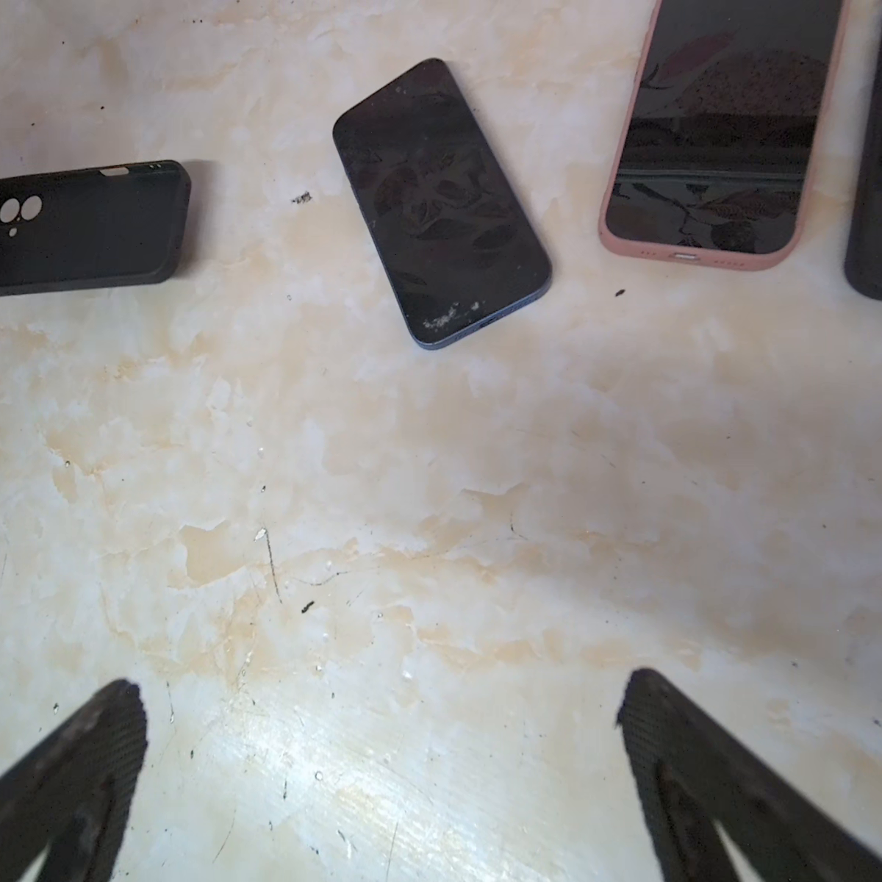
### To slide the black phone case near (x=86, y=228) away from the centre of the photo, which side of it should I push, right or left?
a: right b: left
a

### For the black phone case near (x=86, y=228) to come late in a sideways sweep across the picture, which side should the sweep start on, left or right?
a: right b: left
a

